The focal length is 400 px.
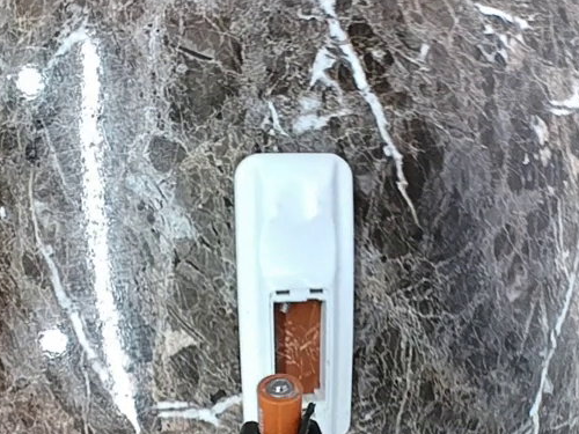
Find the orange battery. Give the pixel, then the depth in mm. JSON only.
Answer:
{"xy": [280, 418], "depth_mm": 79}

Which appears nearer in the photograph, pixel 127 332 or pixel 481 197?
pixel 127 332

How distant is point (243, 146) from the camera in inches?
6.79

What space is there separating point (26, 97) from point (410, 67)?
0.623 feet

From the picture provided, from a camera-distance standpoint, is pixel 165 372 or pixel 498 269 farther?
pixel 498 269

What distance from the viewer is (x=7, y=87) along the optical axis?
157 mm

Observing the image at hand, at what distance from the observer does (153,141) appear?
0.167 m

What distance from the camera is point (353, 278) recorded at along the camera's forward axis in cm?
16.4

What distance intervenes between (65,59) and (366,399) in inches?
8.82

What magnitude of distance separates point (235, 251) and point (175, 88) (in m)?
0.079

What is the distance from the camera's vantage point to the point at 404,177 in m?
0.182

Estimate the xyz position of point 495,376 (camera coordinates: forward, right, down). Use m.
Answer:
(0.190, 0.117, 0.088)

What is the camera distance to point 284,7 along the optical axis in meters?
0.174

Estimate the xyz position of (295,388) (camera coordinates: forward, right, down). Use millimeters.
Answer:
(82, 2, 38)

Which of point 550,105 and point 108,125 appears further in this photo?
point 550,105

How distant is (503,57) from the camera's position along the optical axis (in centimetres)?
18.9

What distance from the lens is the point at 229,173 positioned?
17.2 centimetres

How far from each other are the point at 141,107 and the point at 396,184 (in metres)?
0.123
